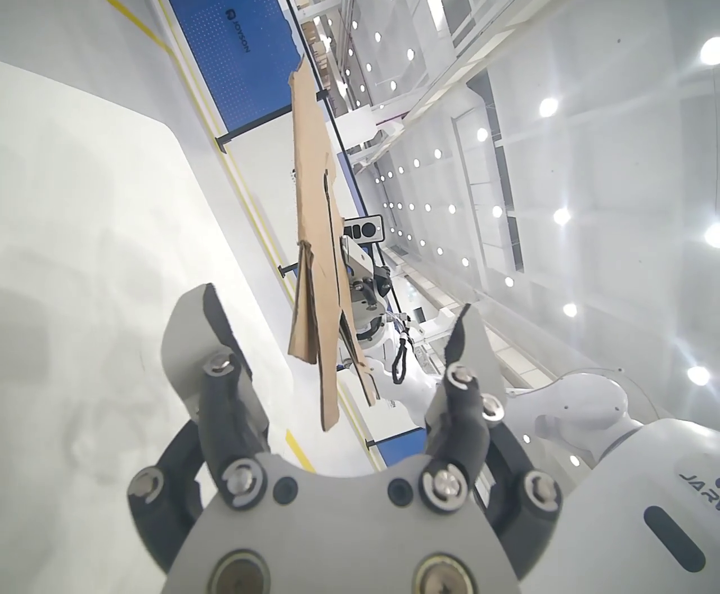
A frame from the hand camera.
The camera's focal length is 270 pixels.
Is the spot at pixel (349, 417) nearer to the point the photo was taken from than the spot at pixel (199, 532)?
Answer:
No.
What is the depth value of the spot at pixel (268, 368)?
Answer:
560 millimetres.
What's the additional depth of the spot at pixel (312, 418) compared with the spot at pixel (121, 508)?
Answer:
2229 millimetres.
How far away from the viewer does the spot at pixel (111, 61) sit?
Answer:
1324 millimetres.
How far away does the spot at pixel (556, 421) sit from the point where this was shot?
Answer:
459 millimetres.
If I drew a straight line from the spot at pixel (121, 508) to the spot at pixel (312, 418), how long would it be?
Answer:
2405 millimetres.
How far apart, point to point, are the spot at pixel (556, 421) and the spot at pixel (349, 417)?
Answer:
3525 millimetres.
